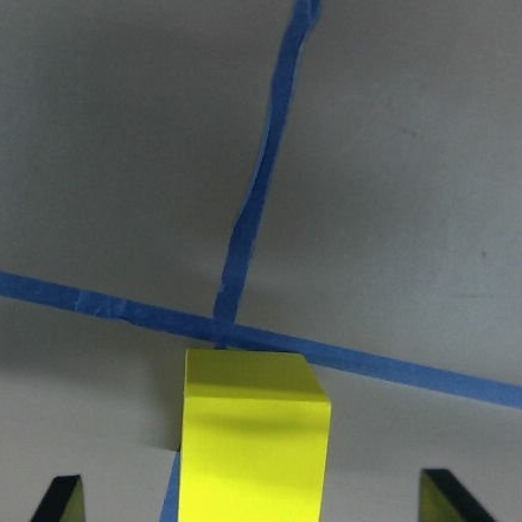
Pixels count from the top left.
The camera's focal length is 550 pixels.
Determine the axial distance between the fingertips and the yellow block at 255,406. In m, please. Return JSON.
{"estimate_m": 0.023}
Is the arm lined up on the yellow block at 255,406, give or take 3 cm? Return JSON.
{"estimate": true}
